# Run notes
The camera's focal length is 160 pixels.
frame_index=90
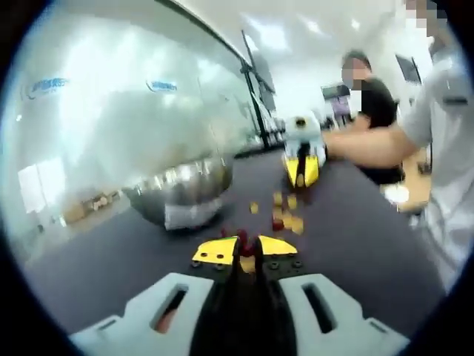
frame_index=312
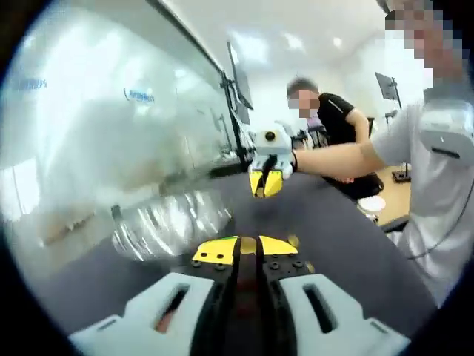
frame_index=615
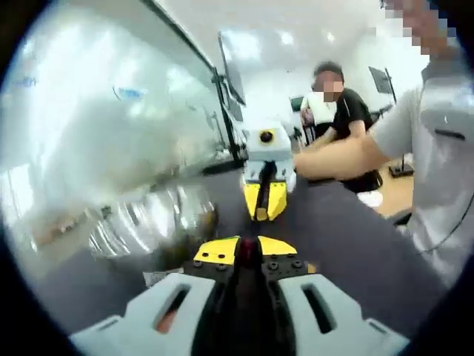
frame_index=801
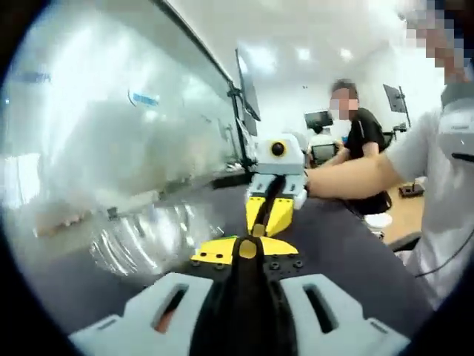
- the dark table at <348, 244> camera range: 0.205 meters
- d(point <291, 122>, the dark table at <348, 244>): 3.414 meters
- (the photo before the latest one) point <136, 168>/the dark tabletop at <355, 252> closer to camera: The dark tabletop at <355, 252>
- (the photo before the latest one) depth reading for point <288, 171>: 0.250 meters
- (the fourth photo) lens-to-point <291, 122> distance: 3.239 meters
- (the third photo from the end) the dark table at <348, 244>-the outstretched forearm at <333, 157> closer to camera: The dark table
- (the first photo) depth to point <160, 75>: 0.688 meters
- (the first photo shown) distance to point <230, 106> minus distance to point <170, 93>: 0.777 meters
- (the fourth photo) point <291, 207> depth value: 0.187 meters
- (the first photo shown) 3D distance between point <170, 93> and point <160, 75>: 0.137 meters
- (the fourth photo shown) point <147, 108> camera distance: 0.646 meters
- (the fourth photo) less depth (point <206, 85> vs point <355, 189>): Point <355, 189>
